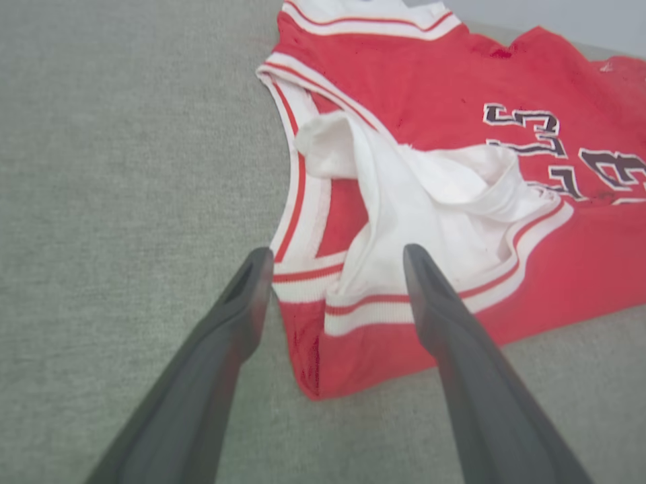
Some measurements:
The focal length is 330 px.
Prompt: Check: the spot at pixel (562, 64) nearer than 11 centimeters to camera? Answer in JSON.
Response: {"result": false}

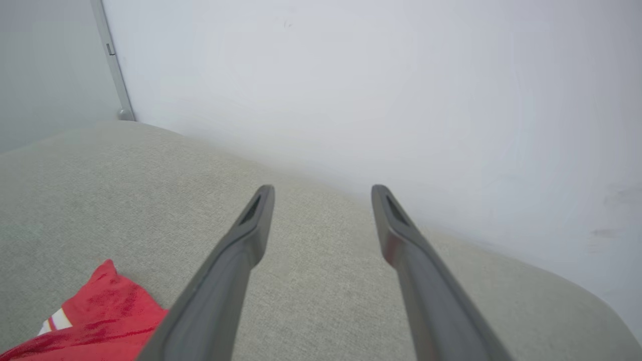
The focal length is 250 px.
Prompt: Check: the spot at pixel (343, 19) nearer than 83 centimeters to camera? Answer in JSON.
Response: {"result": true}

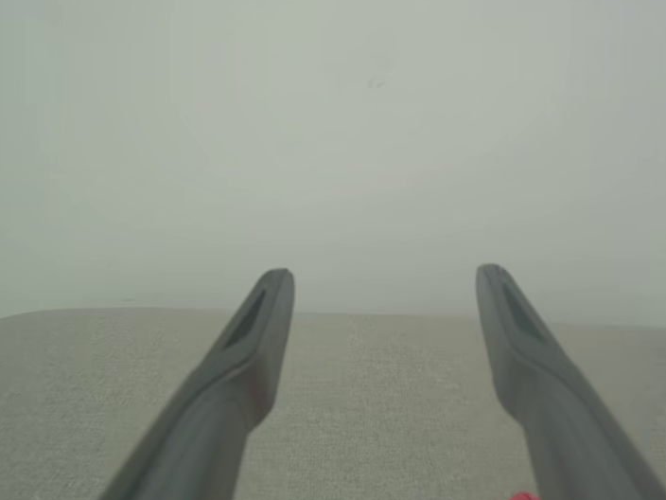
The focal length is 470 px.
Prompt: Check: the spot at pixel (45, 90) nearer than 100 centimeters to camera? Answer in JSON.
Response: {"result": true}

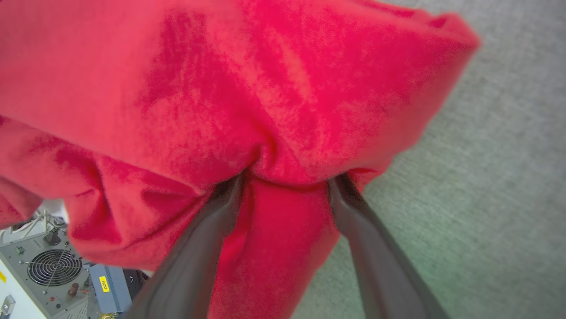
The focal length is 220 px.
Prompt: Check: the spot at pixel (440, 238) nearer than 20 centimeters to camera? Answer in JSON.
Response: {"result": true}

